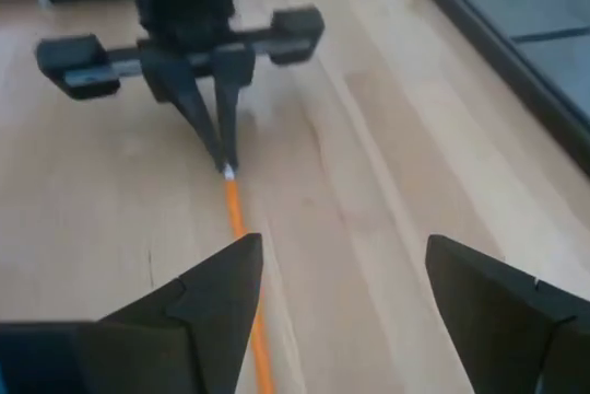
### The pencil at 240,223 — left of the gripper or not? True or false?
True.

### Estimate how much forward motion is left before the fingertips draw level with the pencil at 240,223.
The forward offset of the pencil at 240,223 from the gripper's fingertips along the gripper's pointing direction is 11.7cm.

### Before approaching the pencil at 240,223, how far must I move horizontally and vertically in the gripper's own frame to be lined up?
The in-plane displacement from the gripper axis to the pencil at 240,223 amounts to 6.0cm left and 4.3cm down.

